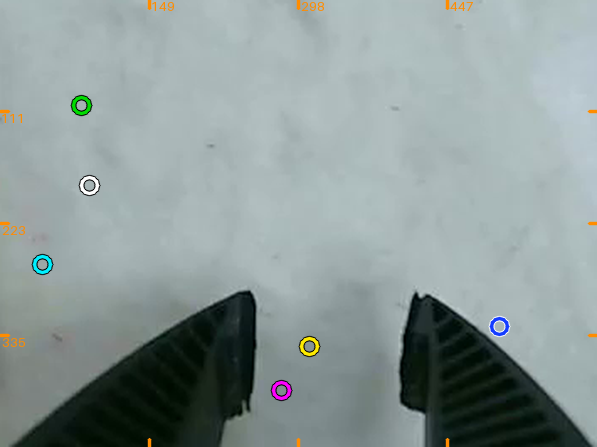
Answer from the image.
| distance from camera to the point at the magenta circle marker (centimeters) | 18.6 |
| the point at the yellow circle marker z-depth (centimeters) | 18.8 |
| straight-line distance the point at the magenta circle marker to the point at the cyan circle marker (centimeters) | 6.6 |
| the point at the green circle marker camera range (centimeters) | 19.2 |
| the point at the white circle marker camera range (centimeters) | 19.0 |
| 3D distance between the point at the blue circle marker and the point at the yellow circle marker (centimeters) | 4.7 |
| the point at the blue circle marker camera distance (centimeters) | 18.9 |
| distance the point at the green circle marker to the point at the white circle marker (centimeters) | 2.1 |
